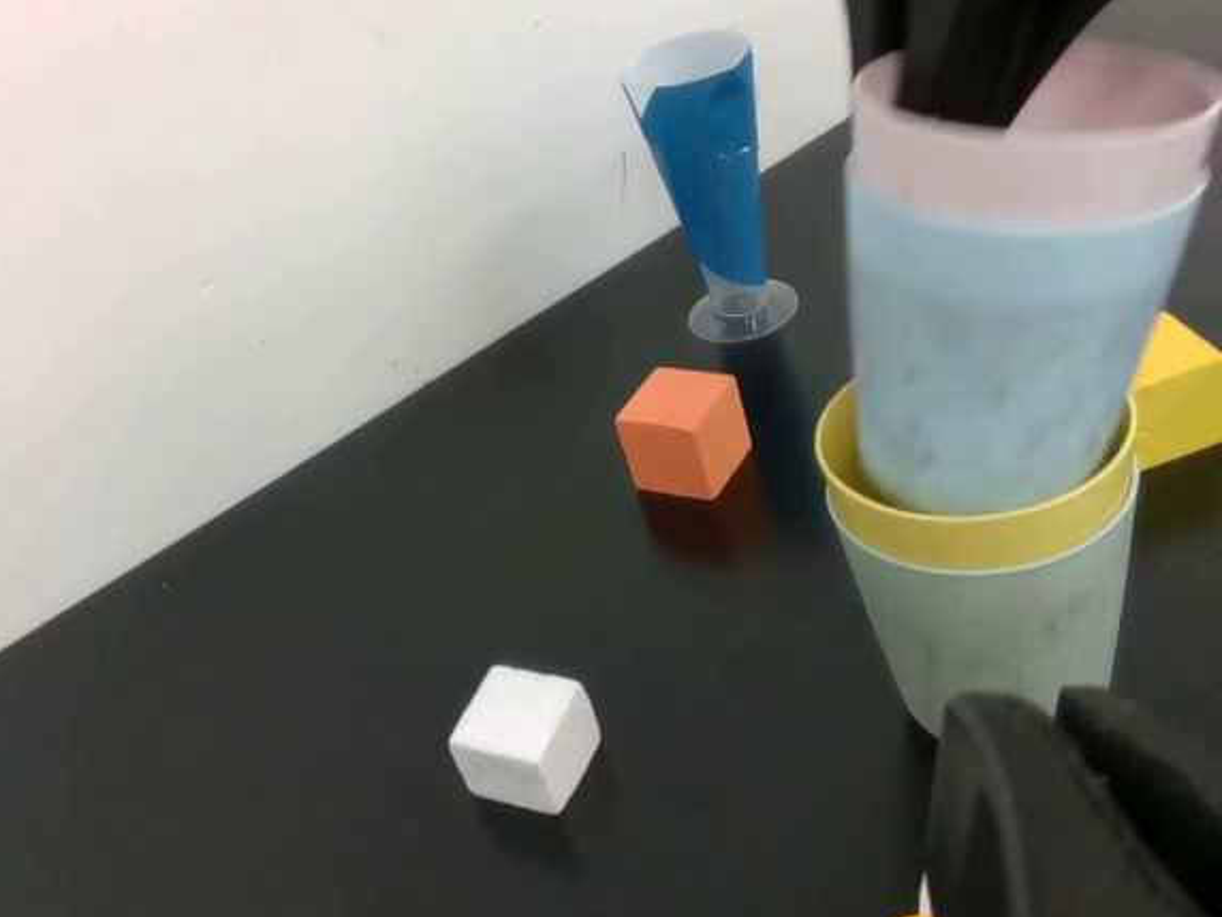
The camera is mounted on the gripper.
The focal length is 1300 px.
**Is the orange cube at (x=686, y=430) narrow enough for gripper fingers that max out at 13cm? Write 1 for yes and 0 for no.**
1

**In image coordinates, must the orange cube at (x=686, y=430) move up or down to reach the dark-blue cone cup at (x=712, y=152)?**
up

